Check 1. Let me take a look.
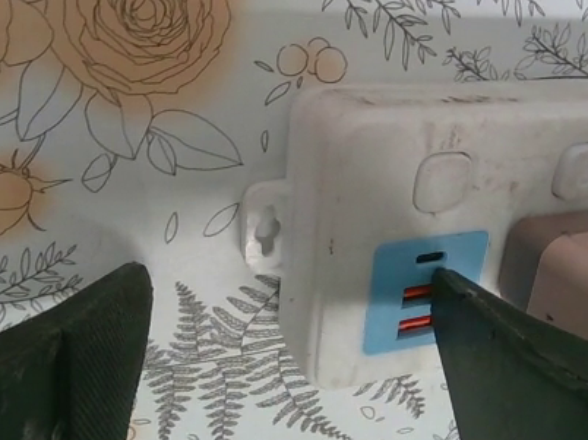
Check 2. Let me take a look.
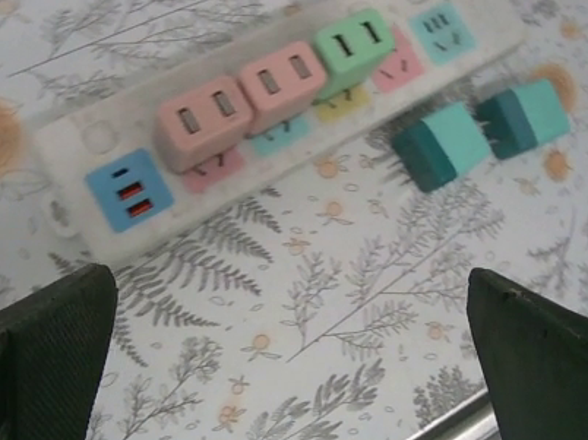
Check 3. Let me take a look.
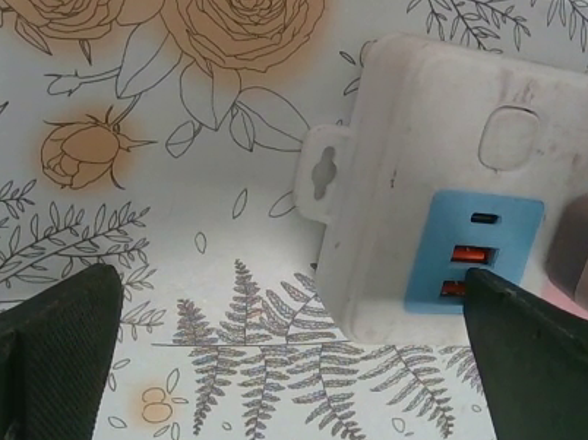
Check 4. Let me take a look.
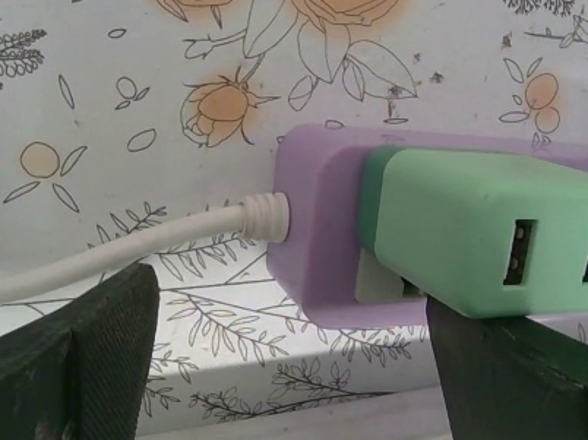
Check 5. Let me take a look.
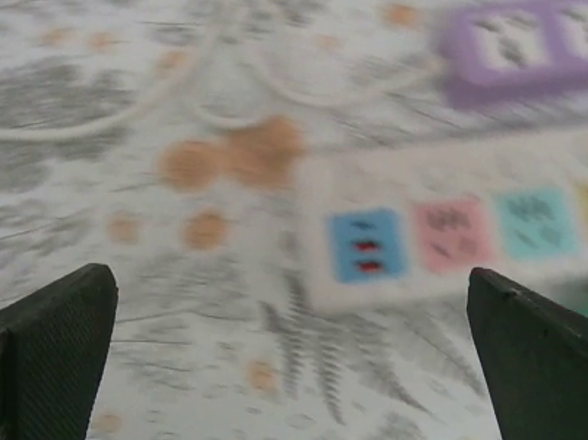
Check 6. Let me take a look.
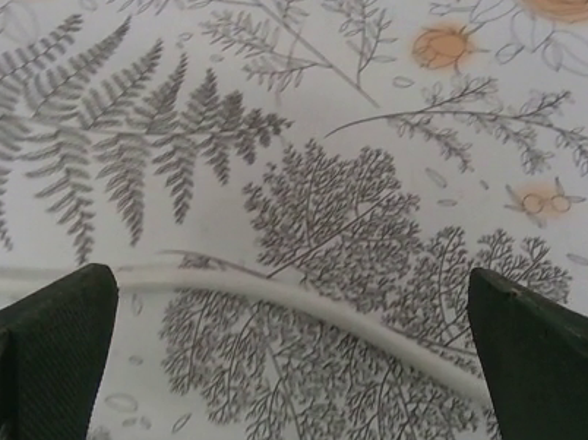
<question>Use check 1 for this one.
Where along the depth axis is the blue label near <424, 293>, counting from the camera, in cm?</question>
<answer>14.9 centimeters</answer>
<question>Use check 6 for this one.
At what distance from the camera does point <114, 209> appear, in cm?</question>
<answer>20.8 centimeters</answer>
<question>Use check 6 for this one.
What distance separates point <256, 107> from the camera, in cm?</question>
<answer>21.5 centimeters</answer>
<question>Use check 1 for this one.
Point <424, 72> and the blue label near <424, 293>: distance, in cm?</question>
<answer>6.0 centimeters</answer>
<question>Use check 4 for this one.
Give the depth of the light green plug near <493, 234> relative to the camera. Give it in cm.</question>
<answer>9.9 centimeters</answer>
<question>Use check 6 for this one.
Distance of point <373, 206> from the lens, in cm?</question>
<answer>20.0 centimeters</answer>
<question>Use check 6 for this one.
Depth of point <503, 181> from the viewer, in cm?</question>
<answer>19.9 centimeters</answer>
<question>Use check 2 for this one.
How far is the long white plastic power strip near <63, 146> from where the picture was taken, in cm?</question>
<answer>28.1 centimeters</answer>
